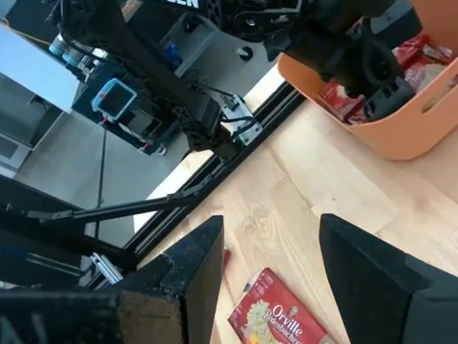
Quick sanity check: is the basket located at [430, 105] closer than 500 mm to the end effector tips? yep
